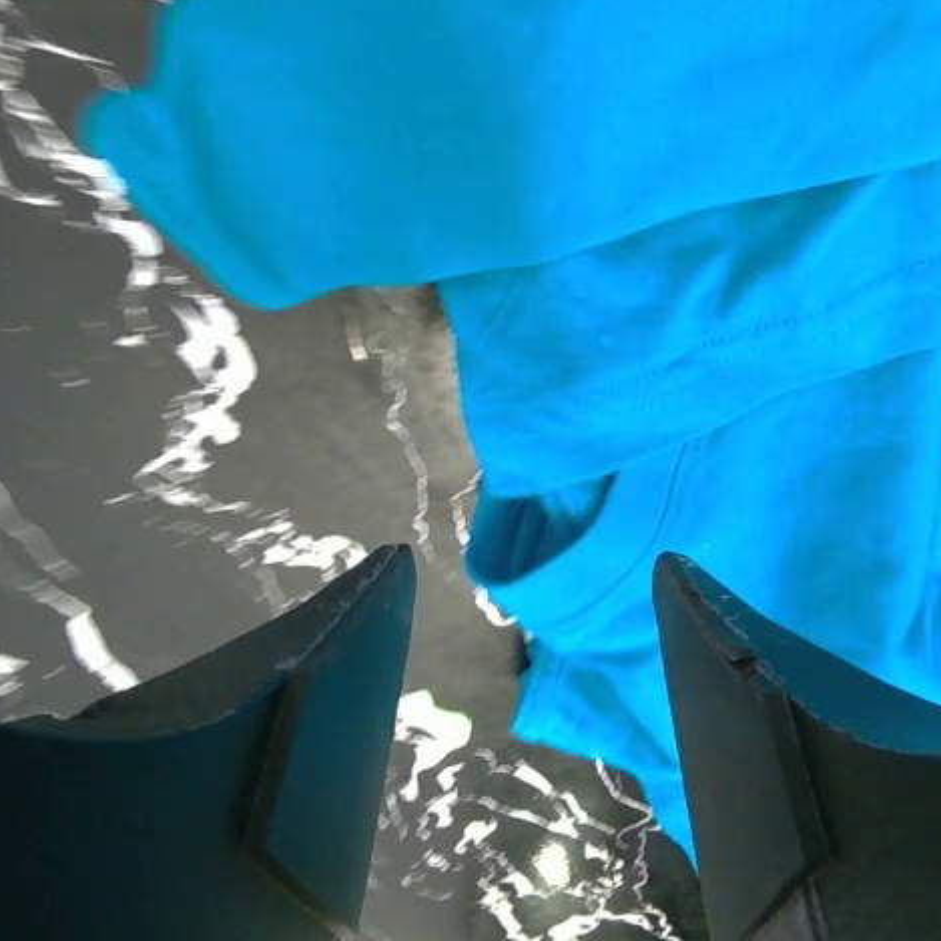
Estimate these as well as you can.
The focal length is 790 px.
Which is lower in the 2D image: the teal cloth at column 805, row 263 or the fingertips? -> the fingertips
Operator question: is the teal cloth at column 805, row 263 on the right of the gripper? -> yes
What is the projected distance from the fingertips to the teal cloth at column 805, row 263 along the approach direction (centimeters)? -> 8 cm
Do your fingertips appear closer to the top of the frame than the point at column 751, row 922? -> yes
